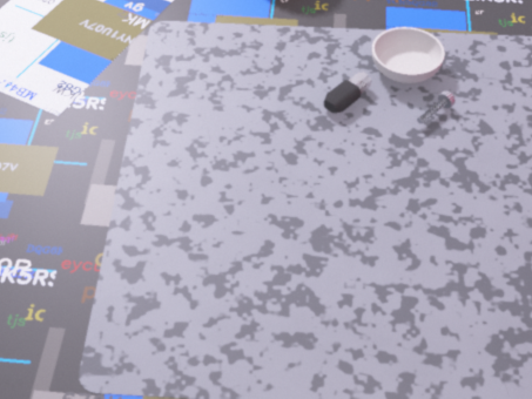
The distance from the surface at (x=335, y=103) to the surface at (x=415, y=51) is 3.6 inches.
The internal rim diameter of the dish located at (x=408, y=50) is 1.9 inches.
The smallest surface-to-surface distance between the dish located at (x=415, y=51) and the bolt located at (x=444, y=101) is 0.6 inches.
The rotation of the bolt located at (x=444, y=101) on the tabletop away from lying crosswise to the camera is 45°.
